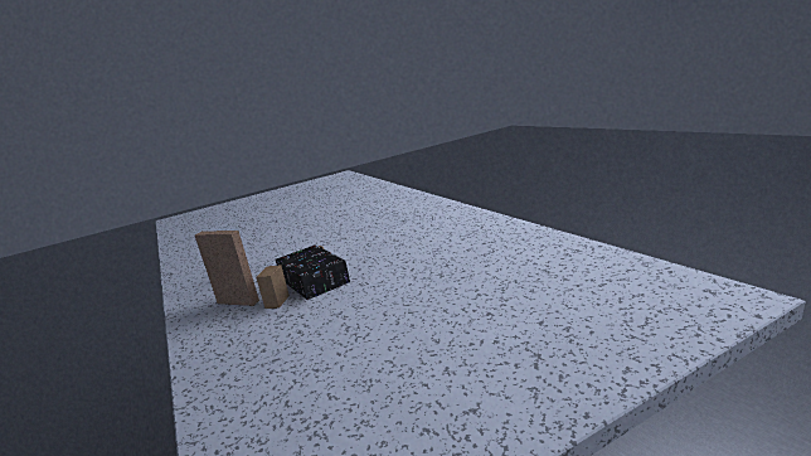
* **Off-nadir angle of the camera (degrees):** 71 degrees
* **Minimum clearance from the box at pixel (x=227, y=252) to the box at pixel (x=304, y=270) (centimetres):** 6.4 cm
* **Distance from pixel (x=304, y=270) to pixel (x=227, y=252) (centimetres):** 13.6 cm
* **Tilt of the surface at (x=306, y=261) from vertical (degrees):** 90 degrees
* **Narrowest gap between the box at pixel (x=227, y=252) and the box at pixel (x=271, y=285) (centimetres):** 2.6 cm
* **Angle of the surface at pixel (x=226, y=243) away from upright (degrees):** 0 degrees
